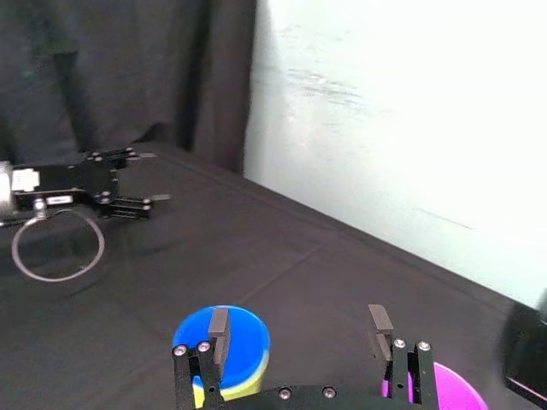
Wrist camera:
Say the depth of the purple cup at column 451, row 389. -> 23.4 centimetres
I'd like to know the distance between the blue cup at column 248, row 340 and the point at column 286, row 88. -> 77.8 centimetres
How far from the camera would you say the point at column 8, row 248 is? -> 44.4 centimetres
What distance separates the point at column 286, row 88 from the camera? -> 90.3 centimetres
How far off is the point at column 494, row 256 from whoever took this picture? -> 67.1 centimetres
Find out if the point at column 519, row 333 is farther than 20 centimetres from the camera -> yes
